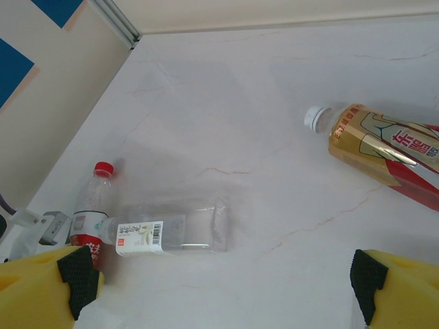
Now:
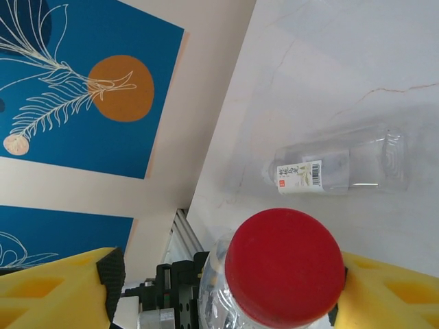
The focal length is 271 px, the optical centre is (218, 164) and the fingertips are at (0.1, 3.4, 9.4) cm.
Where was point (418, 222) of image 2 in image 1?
[232, 277]
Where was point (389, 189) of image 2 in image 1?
[215, 250]
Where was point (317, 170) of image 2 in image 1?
[159, 230]
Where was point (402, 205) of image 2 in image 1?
[223, 263]
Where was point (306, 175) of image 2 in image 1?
[148, 234]
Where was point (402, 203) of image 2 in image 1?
[223, 262]
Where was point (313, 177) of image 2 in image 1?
[154, 237]
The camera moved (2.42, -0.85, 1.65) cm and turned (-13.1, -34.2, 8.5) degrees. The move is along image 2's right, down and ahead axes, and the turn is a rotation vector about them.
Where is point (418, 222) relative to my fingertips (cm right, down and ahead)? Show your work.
In image 1: (232, 277)
Lens distortion: small, but there's too little parallax to triangulate reliably
Depth ≈ 26.0 cm
Right of the camera ≈ 19.6 cm
Down from the camera ≈ 5.6 cm
From the fingertips = (right, down, depth) - fingertips = (19.6, 5.6, 26.0) - (0.1, 3.4, 9.4) = (19.5, 2.2, 16.6) cm
Would the fingertips close on that exact spot? no
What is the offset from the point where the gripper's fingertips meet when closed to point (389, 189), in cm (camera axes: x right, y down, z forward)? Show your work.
In image 1: (215, 250)
Lens distortion: small, but there's too little parallax to triangulate reliably
Depth ≈ 29.0 cm
Right of the camera ≈ 18.7 cm
Down from the camera ≈ 2.7 cm
From the fingertips = (right, down, depth) - fingertips = (18.7, 2.7, 29.0) - (0.1, 3.4, 9.4) = (18.6, -0.7, 19.6) cm
Would the fingertips close on that exact spot? no
